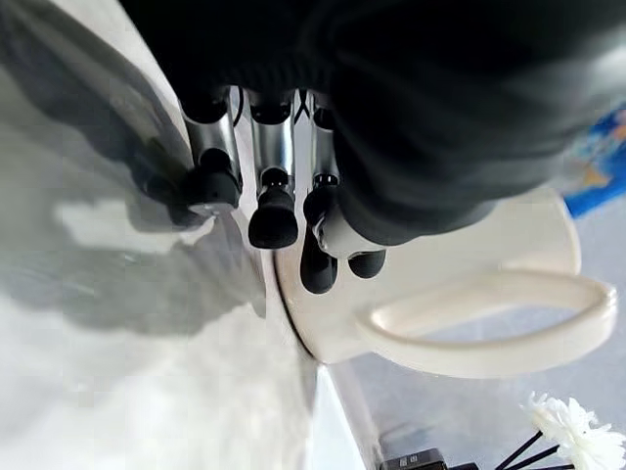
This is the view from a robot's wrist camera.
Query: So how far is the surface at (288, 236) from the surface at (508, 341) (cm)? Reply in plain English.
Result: The surface at (508, 341) lies at a distance from the surface at (288, 236) of about 11.0 cm.
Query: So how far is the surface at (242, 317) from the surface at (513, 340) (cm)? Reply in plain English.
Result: The surface at (513, 340) lies at a distance from the surface at (242, 317) of about 11.9 cm.
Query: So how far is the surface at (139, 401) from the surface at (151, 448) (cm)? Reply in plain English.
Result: The surface at (151, 448) lies at a distance from the surface at (139, 401) of about 1.0 cm.
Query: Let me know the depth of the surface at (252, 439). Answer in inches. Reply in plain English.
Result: The distance from the camera to the surface at (252, 439) is 4.1 in.
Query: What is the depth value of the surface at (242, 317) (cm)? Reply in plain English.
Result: The surface at (242, 317) appears at a camera distance of 13.0 cm.
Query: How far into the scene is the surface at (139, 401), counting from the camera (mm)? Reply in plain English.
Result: The surface at (139, 401) is at a depth of 64 mm.
